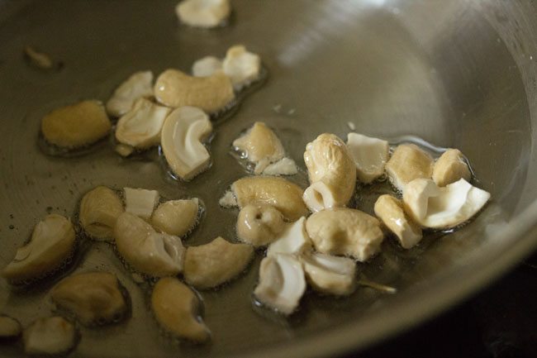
Question: From where this photo was taken, how far away is the broken cashew half at <194, 90>? Roughly is fine.
Answer: approx. 11 inches

Question: What's the span of the broken cashew half at <194, 90> along its longest direction? Roughly is fine.
Answer: approx. 1 inch

Question: Where along the depth axis is the small nut fragment at <443, 202>, counting from the camera? Roughly is fine.
Answer: approx. 10 inches

